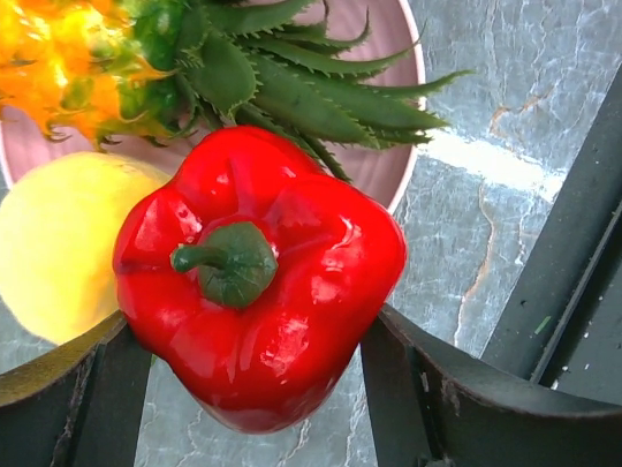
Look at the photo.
In this image, the depth of the plate near (380, 173) is roughly 8.0 in.
Out of the pineapple near (150, 55) and the red pepper near (258, 265), the TCP is closer to the red pepper.
With the gripper as reference, the plate near (380, 173) sits to the right.
